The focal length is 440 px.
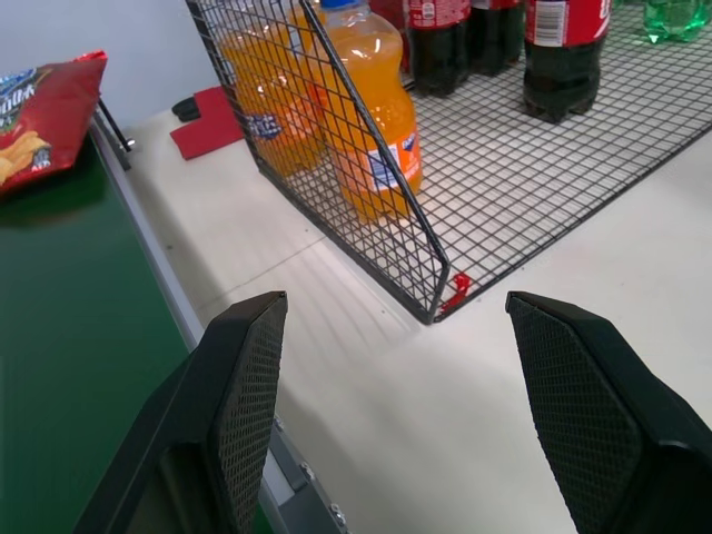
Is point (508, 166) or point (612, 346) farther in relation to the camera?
point (508, 166)

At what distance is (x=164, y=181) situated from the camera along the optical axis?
0.444 m

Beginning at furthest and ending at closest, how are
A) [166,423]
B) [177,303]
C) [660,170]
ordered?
[660,170] > [177,303] > [166,423]

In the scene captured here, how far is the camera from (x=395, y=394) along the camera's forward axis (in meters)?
0.230

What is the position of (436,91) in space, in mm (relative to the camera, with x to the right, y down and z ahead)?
(79, -179, 440)

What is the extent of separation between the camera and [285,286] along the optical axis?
0.306m

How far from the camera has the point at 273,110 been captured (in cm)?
35.3

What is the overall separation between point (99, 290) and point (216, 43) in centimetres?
20.9

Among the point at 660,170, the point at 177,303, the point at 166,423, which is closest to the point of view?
the point at 166,423

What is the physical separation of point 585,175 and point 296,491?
0.295m

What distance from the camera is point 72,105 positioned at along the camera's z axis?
1.217 feet

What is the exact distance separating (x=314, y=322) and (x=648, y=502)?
227 mm

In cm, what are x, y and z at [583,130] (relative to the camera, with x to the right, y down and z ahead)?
(18.6, -11.5, 36.1)

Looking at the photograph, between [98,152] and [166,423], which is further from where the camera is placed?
[98,152]

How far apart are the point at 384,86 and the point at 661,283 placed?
0.194 metres

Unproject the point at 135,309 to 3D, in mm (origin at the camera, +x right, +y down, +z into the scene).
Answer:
(-103, 18, 204)

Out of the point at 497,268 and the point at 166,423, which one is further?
the point at 497,268

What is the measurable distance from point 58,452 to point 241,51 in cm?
28.2

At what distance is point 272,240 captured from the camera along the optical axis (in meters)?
0.343

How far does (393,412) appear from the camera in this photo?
0.224 m

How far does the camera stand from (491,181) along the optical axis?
33.7 centimetres

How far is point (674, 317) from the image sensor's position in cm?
22.7

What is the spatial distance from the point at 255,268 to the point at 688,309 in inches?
10.52
